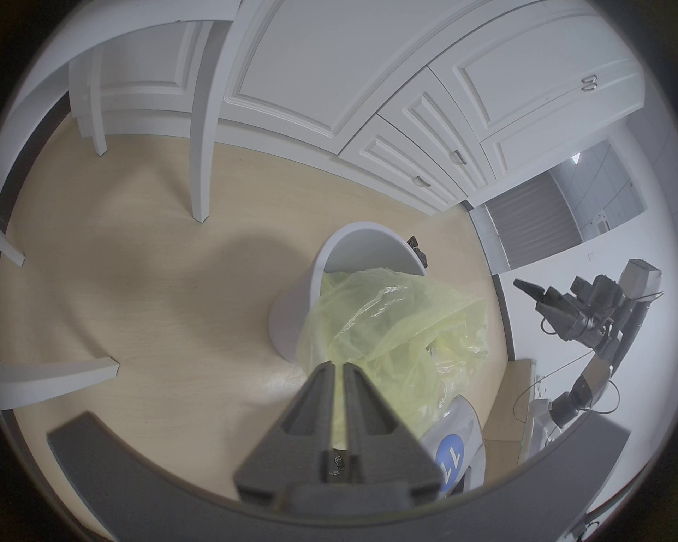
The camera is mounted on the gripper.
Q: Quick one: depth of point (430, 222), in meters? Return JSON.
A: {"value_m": 1.030}
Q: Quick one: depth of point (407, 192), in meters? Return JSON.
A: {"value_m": 0.785}
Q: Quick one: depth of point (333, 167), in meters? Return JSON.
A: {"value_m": 0.581}
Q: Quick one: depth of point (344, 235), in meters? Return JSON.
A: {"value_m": 0.198}
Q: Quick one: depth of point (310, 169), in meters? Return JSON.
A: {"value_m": 0.559}
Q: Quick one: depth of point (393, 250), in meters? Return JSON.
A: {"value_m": 0.278}
